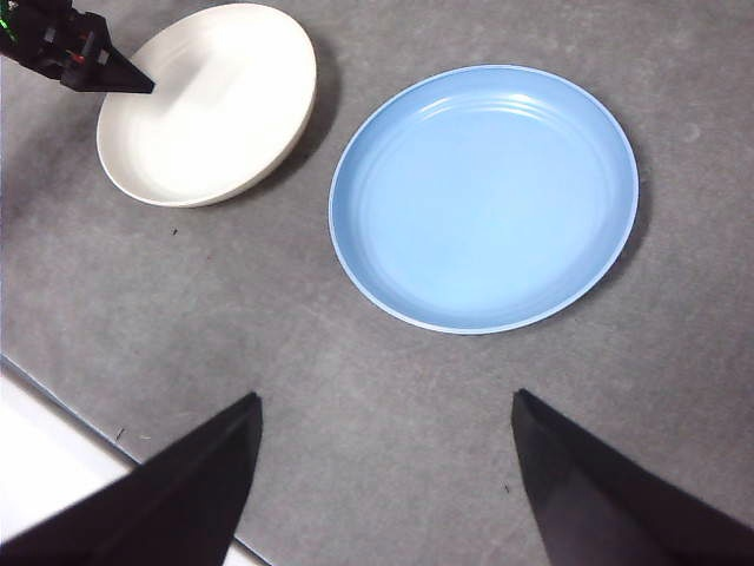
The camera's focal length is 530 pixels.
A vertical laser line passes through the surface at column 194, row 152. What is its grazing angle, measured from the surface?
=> 85 deg
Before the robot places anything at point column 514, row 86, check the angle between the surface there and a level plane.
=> 38 deg
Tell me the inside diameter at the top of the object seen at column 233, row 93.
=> 18.6 cm
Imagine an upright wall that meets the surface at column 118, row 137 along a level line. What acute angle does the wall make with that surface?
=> 52 deg
